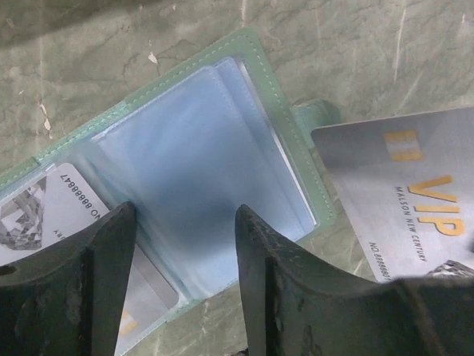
(1) If the gripper and the silver VIP credit card @ x=436, y=183 were listed in the camera's left-to-right order, would the silver VIP credit card @ x=436, y=183 come last?
Solution: yes
(2) Is it true that the silver VIP credit card @ x=436, y=183 is anywhere but the right half of the image?
Solution: no
